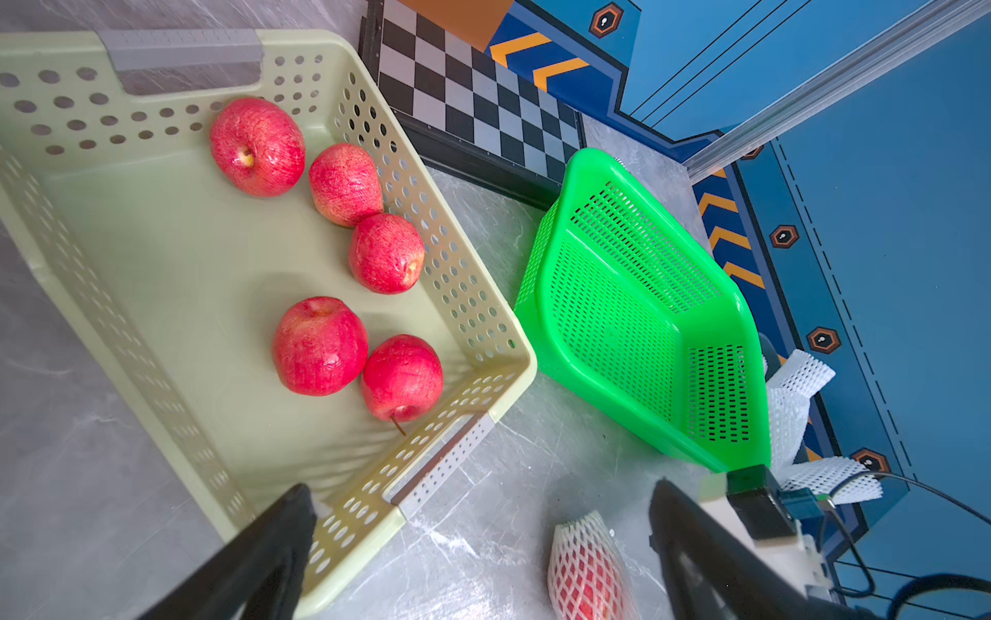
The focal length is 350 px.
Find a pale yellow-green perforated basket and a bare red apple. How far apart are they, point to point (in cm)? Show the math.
Pale yellow-green perforated basket: at (173, 265), depth ≈ 23.7 cm
Bare red apple: at (321, 337), depth ≈ 22.0 cm
Gap in the image plane ≈ 11.8 cm
Depth gap = 23.7 - 22.0 = 1.7 cm
Straight-line distance = sqrt(gap in the image plane^2 + depth gap^2) = sqrt(11.8^2 + 1.7^2) = 11.9 cm
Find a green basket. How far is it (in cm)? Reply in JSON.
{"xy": [631, 311], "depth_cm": 50.7}
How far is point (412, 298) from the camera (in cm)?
32.4
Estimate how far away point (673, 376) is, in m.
0.520
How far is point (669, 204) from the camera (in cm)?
69.4
